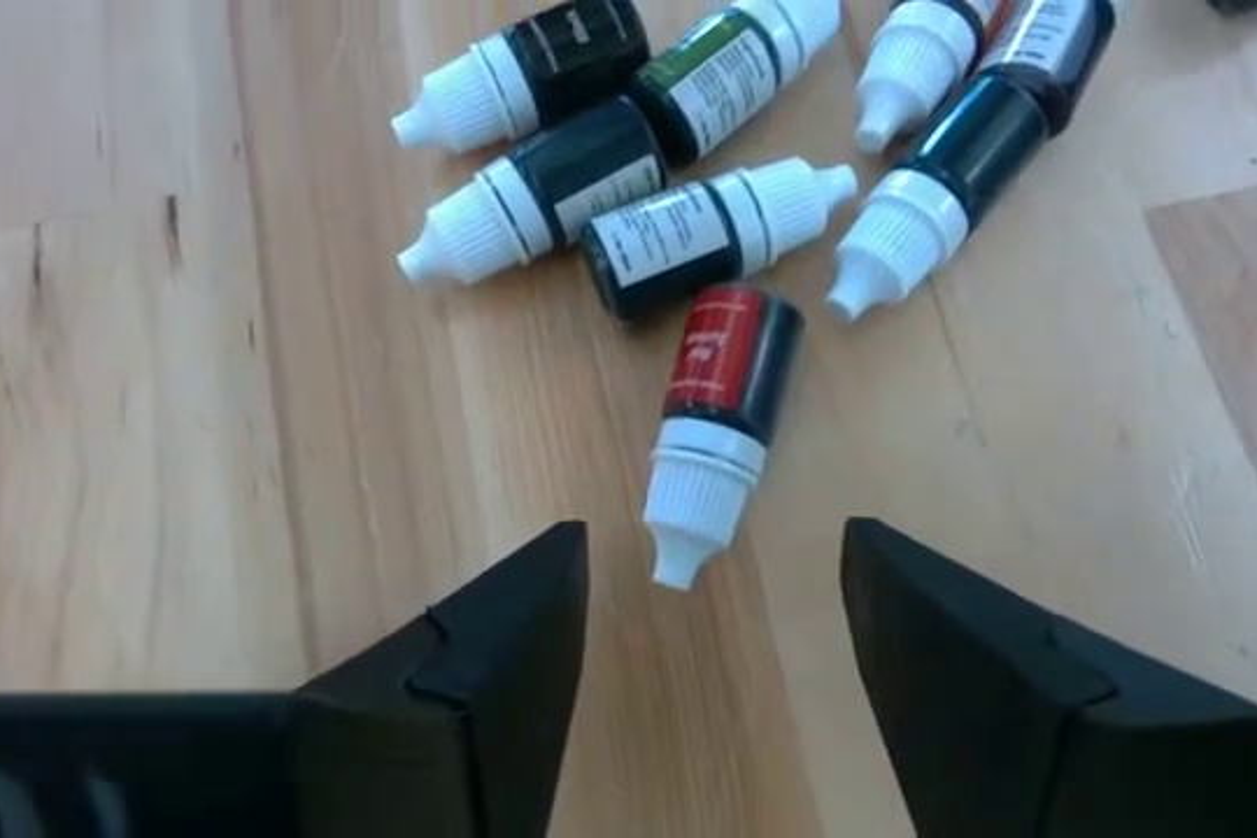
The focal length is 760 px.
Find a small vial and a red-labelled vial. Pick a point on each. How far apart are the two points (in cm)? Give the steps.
Small vial: pixel (706, 233), depth: about 12.3 cm
Red-labelled vial: pixel (743, 334), depth: about 11.8 cm
Gap in the image plane: about 1.8 cm
Depth gap = 12.3 - 11.8 = 0.5 cm
Distance = sqrt(gap in the image plane^2 + depth gap^2) = sqrt(1.8^2 + 0.5^2) = 1.9 cm
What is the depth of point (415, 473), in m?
0.132
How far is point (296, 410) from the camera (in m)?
0.135
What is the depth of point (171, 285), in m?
0.142
